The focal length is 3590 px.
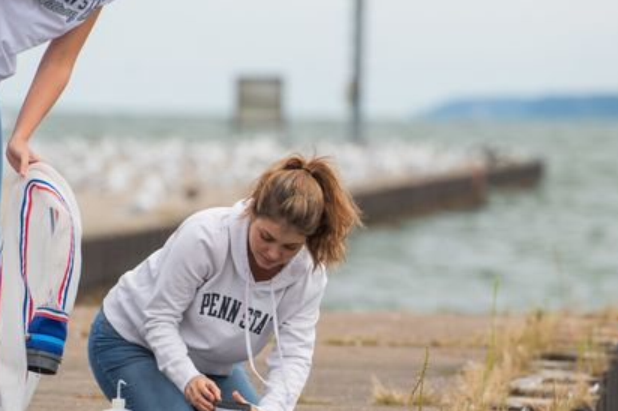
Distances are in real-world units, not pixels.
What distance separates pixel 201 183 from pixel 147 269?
5549cm

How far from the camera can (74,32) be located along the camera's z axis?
12.2 metres

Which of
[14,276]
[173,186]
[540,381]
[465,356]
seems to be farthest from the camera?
[173,186]

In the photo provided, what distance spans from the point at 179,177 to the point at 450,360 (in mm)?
52842

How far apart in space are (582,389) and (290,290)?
9.42ft

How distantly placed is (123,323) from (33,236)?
988 mm

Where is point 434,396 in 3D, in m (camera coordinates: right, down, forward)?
(0.53, 0.81, 15.16)

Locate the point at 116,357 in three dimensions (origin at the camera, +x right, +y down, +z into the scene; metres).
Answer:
(-0.68, 0.54, 12.73)

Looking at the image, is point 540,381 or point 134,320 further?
point 540,381

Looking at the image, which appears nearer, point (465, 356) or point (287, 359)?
point (287, 359)

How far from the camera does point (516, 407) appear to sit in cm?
1416

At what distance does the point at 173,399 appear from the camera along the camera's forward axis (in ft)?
40.8

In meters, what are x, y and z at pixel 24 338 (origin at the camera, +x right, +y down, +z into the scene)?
(-0.92, 0.43, 11.61)

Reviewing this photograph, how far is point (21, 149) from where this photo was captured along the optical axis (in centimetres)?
1196

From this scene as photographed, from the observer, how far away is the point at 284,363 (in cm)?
1225

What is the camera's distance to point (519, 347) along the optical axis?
17071 millimetres

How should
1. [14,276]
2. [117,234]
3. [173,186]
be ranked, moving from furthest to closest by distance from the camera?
[173,186] → [117,234] → [14,276]

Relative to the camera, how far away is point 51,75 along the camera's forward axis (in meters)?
12.3

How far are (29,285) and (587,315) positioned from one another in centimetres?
985

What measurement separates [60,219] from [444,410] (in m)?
2.16

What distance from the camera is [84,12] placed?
1198 cm

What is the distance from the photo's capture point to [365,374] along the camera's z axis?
56.8ft

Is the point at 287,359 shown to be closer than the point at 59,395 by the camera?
Yes
